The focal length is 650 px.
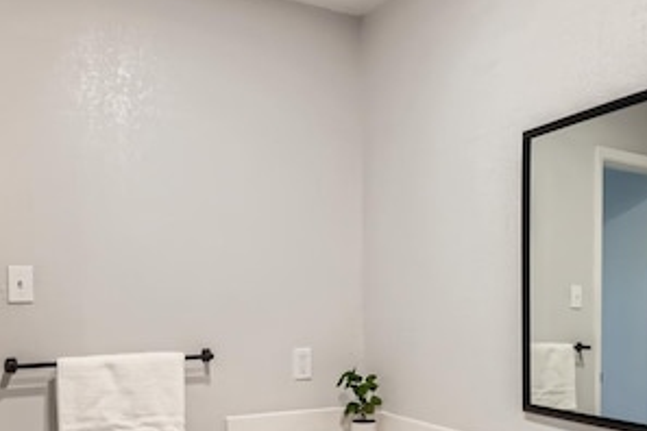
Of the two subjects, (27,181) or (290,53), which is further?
(290,53)

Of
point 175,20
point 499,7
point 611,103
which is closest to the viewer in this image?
point 611,103

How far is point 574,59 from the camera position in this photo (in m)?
1.69

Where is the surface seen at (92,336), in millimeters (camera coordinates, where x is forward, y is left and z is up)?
(2044, 727, -389)

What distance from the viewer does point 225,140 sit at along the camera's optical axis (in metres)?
2.33

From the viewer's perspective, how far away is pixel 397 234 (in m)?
2.32

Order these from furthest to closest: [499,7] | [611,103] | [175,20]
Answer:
[175,20] > [499,7] > [611,103]

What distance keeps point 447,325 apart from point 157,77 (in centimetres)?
125

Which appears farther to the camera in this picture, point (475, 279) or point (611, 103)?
point (475, 279)

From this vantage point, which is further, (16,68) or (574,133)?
(16,68)

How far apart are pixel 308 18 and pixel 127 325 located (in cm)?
131

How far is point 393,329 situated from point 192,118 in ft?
3.31

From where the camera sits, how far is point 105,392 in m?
1.95

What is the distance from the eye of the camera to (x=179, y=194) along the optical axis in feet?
7.33

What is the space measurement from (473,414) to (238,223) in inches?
40.8

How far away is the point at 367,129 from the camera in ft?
8.43

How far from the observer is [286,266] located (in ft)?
7.81

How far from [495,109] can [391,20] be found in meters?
0.71

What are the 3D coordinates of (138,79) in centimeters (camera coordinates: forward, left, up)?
(223, 60, 43)

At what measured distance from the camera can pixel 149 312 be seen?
7.00 feet

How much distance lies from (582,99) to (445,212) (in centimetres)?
58

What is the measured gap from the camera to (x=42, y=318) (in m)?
1.99

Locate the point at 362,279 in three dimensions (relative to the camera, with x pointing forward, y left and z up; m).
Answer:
(2.51, -0.16, -0.26)
